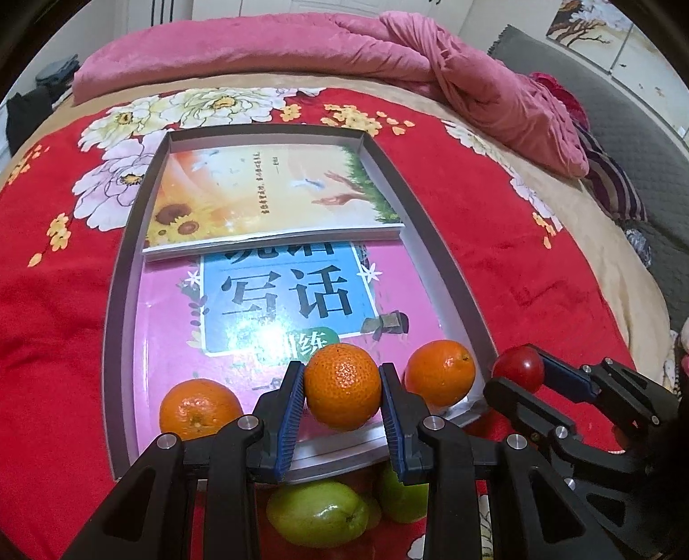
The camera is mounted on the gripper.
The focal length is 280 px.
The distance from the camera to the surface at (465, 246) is 25cm.
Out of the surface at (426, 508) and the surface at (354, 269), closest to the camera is the surface at (426, 508).
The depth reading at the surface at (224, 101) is 31cm.
